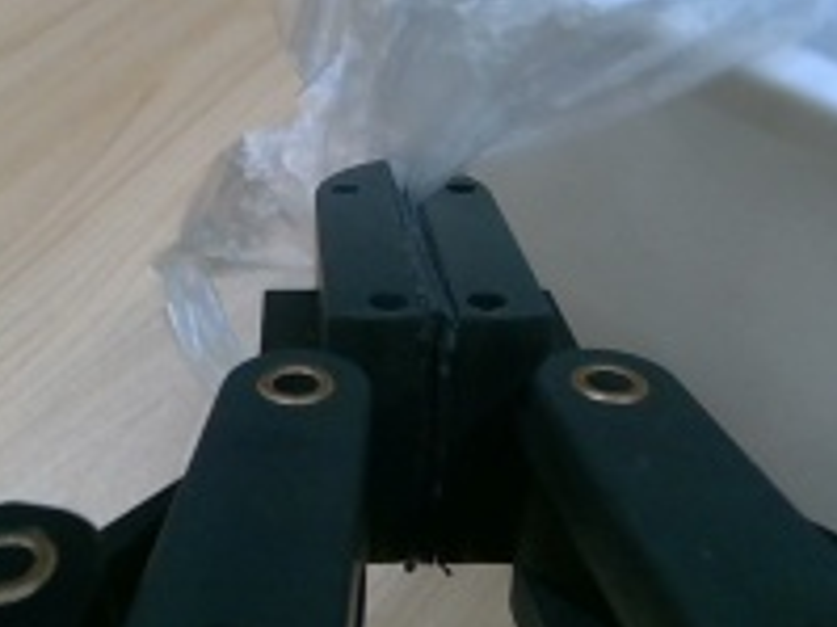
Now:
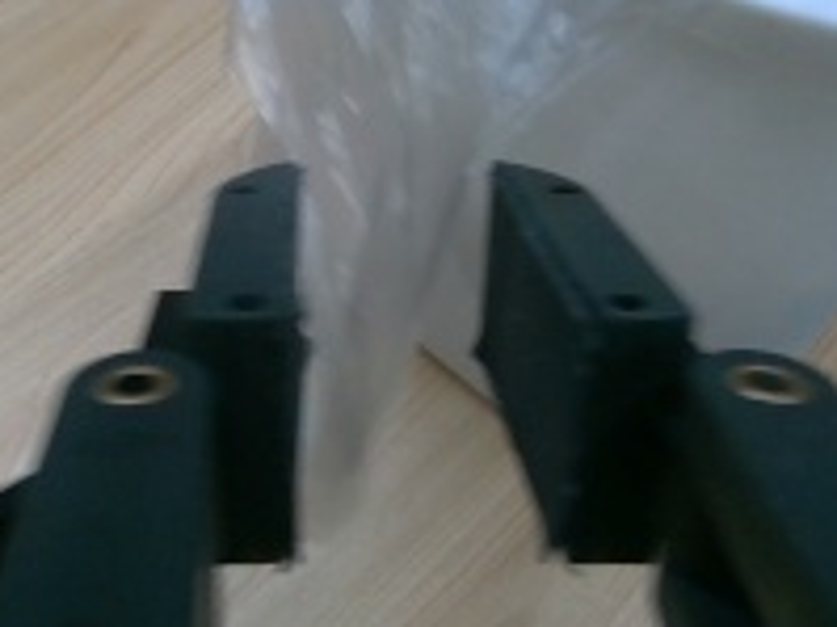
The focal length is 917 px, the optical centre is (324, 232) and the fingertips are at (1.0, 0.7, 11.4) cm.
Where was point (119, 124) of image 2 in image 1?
[143, 190]
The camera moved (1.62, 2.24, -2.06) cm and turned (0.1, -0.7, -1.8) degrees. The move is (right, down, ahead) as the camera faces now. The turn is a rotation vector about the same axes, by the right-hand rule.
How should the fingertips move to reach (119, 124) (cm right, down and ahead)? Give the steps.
Same point in image 1: (143, 190)
Lens distortion: small
Without the rotation = (143, 190) rotated by (-0.1, 0.7, 1.8) degrees = (156, 186)
Shift in y = 186 − 124 = 62 px
Pixels from centre = 186 − 232 = -46 px
Depth = (focal length × move down − pixels from centre × move ahead) / shift = (917 × 2.24 − (-46) × (-2.06)) / 62 = (2054.08 − 94.76) / 62 = 1959.32 / 62 = 31.6 cm
Right of the camera = (x − centre x) × depth / focal length = (119 − 324) × 31.6 / 917 = -7.1 cm
Down from the camera = (y − centre y) × depth / focal length = (124 − 232) × 31.6 / 917 = -3.7 cm
From the fingertips = (right, down, depth) − fingertips = (-7.1, -3.7, 31.6) − (1.0, 0.7, 11.4) = (-8.1, -4.4, 20.2) cm
If I closed now, would that point be between the fingertips? no
